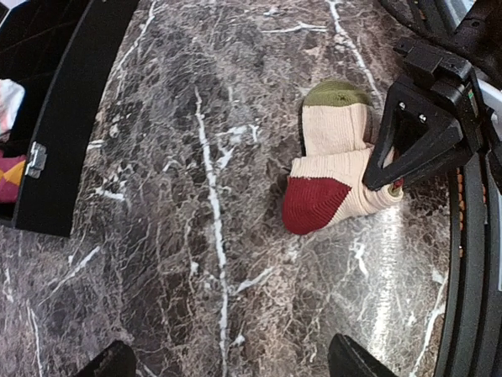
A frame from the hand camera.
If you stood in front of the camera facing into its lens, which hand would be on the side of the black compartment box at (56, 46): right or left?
Right.

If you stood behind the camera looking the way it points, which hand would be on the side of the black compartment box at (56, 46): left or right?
Left.

